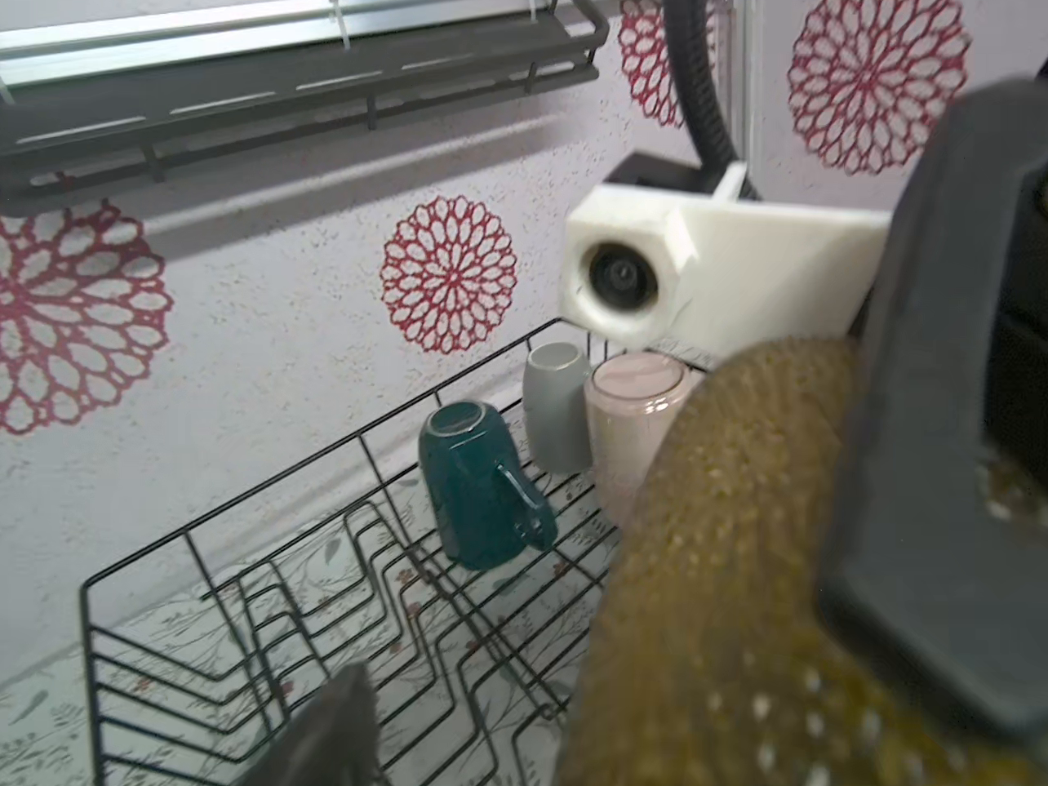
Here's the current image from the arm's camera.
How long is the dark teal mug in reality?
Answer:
Roughly 4.9 inches.
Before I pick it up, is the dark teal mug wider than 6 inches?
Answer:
No.
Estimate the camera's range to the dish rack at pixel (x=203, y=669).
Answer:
I'd say 16.9 inches.
